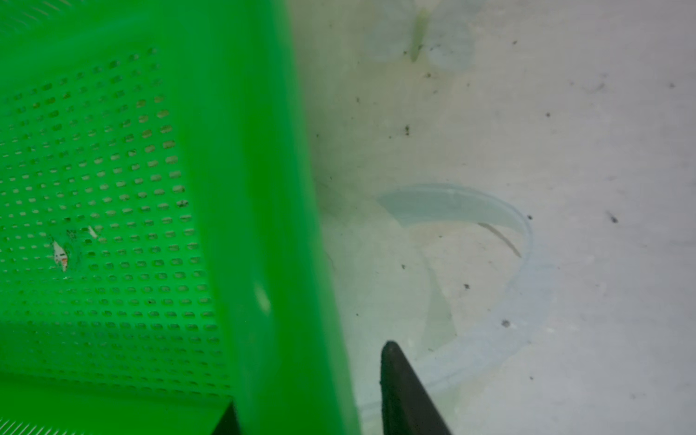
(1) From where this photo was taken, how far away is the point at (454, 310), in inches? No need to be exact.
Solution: Its depth is about 5 in.
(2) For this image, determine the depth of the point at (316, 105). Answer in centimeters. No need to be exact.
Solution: I'd estimate 12 cm.
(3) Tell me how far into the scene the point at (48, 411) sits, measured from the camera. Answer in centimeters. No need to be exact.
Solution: It's roughly 19 cm from the lens.
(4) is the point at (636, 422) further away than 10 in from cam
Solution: No.
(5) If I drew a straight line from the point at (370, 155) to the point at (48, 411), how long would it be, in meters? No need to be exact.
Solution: My estimate is 0.23 m.
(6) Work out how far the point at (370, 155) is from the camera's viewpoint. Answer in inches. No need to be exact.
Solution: About 5 in.
